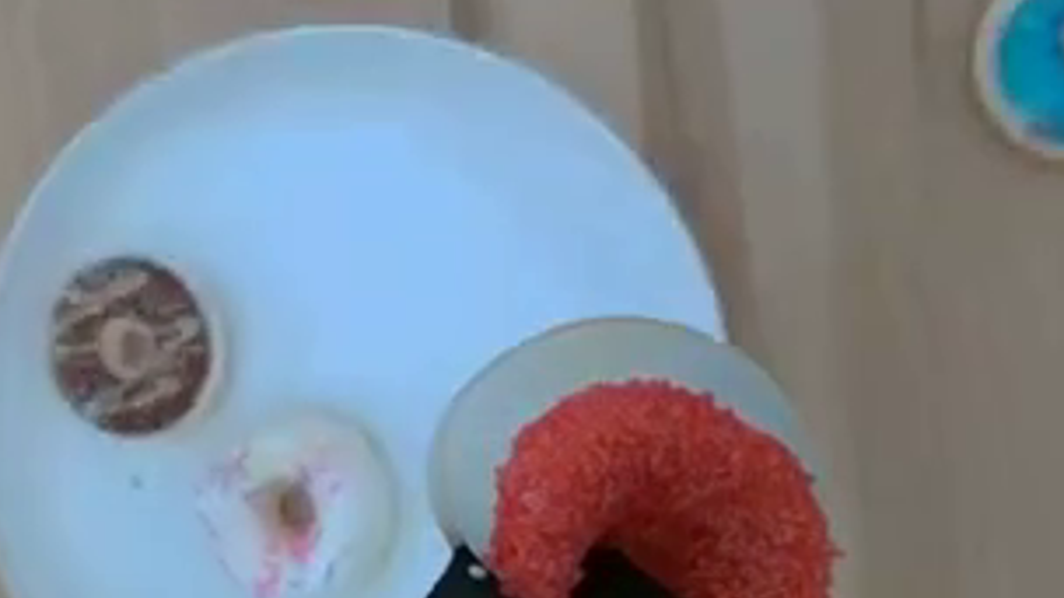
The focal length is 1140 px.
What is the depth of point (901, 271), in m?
0.288
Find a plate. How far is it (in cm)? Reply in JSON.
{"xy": [393, 204], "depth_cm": 29.9}
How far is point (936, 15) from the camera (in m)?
0.283
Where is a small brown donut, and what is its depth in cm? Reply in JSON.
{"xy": [131, 326], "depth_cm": 29.7}
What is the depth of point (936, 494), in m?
0.290
